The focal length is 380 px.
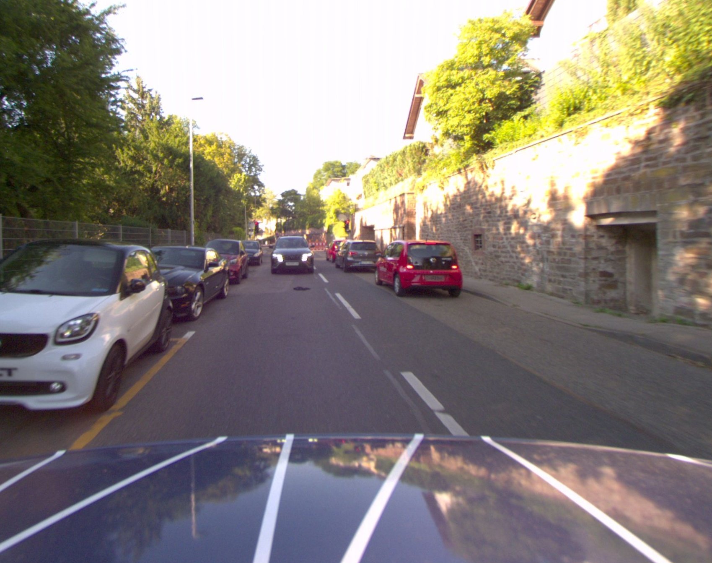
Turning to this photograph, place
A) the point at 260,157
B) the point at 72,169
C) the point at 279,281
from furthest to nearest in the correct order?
the point at 260,157
the point at 279,281
the point at 72,169

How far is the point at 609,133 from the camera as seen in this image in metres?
8.20

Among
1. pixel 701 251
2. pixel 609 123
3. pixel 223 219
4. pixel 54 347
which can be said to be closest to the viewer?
pixel 54 347

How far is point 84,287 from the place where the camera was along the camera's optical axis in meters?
4.42

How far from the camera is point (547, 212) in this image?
33.3ft

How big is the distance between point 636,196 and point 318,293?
740 cm

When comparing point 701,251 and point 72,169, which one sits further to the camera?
point 72,169

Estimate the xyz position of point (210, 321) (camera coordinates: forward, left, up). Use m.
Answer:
(7.68, 3.08, -0.84)

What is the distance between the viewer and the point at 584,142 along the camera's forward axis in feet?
28.9

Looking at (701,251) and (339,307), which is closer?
(701,251)

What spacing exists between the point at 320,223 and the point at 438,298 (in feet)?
196

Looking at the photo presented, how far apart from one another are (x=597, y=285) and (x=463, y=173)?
20.2 feet

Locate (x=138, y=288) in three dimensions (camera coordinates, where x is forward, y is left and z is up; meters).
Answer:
(4.31, 2.67, -0.10)

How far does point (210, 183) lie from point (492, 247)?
50.1 ft

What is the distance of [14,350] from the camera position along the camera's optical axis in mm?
2689

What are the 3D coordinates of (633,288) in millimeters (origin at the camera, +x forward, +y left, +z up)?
(9412, -5754, -80)

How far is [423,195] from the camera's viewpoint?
1793cm

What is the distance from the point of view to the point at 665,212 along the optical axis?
7.35 m

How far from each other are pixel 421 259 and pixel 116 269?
737 cm

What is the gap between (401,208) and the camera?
22.2m

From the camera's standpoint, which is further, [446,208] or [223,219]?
[223,219]

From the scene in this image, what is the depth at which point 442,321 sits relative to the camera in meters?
8.15

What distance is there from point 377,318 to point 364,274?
9.24m
